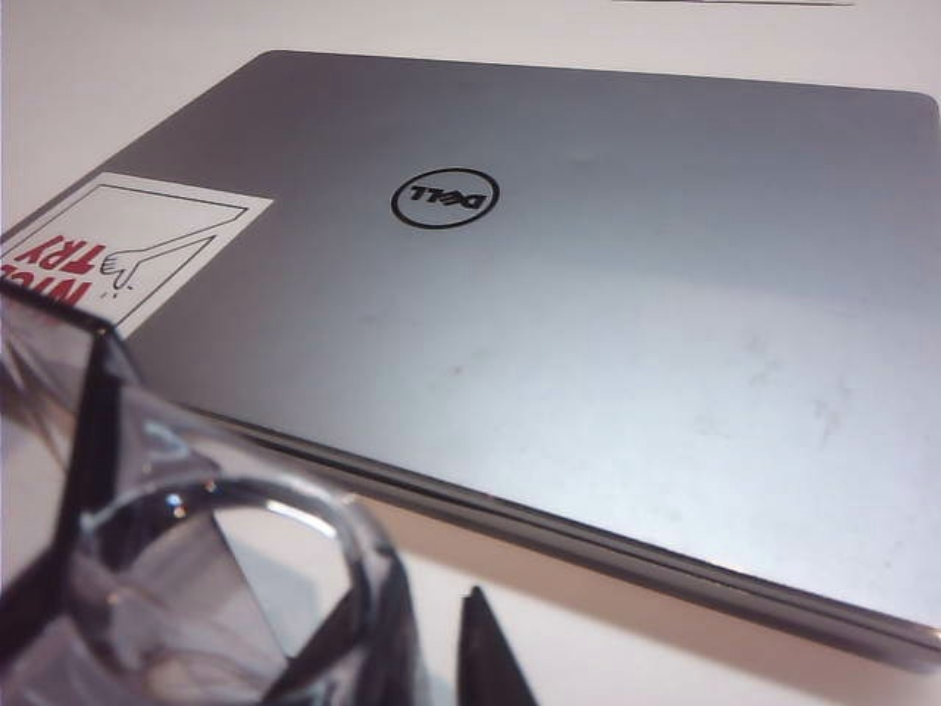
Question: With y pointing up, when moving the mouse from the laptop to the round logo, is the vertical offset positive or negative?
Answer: Positive.

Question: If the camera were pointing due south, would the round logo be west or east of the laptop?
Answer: East.

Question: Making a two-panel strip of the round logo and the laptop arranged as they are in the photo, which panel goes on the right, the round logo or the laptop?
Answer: The laptop.

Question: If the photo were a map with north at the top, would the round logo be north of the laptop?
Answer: Yes.

